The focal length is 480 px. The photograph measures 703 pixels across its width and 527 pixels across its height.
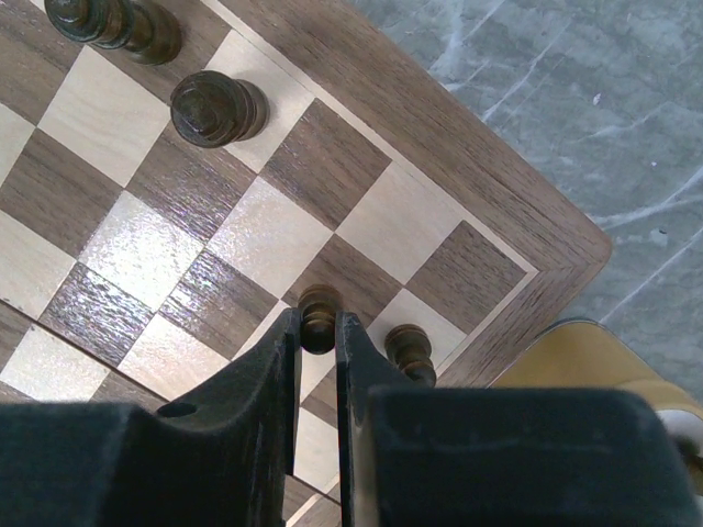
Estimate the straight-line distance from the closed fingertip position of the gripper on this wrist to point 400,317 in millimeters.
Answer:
33

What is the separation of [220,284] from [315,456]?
0.257 ft

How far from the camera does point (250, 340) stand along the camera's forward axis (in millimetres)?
168

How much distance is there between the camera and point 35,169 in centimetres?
14.5

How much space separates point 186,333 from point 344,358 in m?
0.085

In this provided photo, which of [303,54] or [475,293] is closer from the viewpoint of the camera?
[303,54]

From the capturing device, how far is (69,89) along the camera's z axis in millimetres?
138

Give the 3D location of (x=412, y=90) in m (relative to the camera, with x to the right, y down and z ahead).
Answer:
(0.018, -0.052, 0.144)

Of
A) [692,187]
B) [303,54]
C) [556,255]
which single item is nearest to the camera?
[303,54]

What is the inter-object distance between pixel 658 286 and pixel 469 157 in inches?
4.30

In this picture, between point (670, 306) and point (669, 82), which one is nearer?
point (669, 82)

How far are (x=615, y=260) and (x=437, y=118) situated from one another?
102mm

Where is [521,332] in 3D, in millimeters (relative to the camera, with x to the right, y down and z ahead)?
(61, 25, 173)

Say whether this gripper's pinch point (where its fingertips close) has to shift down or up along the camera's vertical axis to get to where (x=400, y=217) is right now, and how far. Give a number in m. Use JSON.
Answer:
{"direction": "up", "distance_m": 0.033}

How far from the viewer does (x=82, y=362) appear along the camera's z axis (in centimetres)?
16.7

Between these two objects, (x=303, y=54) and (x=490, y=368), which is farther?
(x=490, y=368)

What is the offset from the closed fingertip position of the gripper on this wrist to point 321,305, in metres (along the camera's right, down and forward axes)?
(-0.001, -0.004, 0.007)

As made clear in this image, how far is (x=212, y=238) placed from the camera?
155 millimetres

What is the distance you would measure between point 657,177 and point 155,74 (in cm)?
18.2

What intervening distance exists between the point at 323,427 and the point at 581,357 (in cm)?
10.1

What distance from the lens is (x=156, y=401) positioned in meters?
0.173

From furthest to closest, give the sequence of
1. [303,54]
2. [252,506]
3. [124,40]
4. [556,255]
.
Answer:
1. [556,255]
2. [303,54]
3. [124,40]
4. [252,506]

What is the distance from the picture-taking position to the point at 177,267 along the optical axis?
15.8 centimetres

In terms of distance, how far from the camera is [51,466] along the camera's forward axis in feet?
0.100

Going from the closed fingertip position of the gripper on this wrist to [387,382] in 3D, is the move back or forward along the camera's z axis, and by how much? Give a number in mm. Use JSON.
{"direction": "back", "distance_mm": 60}

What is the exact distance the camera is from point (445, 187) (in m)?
0.155

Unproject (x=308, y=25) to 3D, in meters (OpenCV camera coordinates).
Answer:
(-0.013, -0.069, 0.137)
